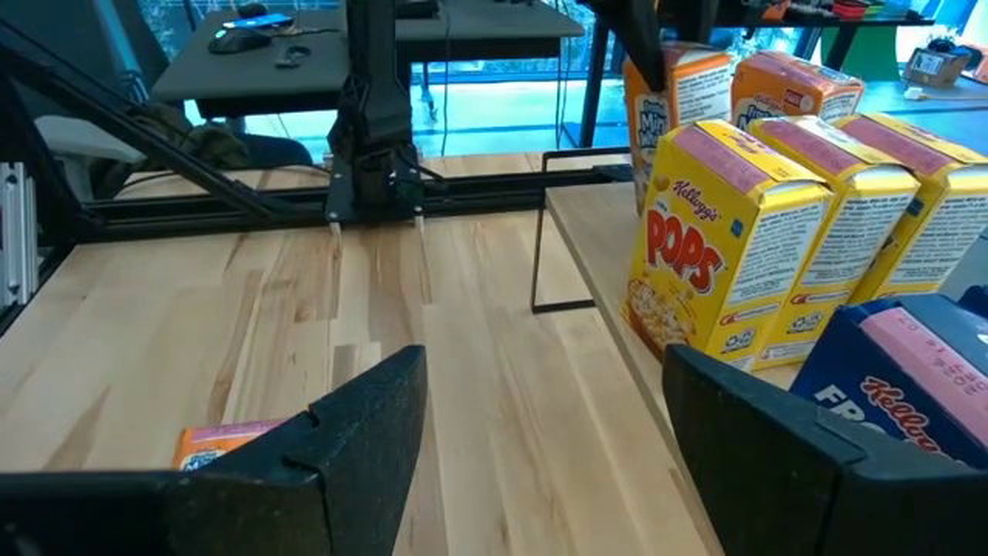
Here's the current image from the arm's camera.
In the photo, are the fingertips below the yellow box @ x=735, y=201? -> Yes.
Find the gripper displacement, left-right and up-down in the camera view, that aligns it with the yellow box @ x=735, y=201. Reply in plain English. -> That's 8.6 cm to the right and 1.2 cm up.
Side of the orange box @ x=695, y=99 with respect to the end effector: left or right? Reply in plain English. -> Right for the orange box @ x=695, y=99.
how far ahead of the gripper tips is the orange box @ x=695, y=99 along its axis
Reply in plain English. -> The orange box @ x=695, y=99 is 23.5 cm ahead.
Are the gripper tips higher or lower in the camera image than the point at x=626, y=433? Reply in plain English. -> The gripper tips are higher in the camera image.
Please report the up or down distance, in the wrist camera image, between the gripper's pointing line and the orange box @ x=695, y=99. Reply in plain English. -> Roughly 5.1 cm up.
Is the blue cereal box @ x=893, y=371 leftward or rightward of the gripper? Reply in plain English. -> Right, that's it.
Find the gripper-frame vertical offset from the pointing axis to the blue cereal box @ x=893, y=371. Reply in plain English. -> Go 1.5 cm down.
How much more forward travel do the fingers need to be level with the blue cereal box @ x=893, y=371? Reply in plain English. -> About 2.1 cm.
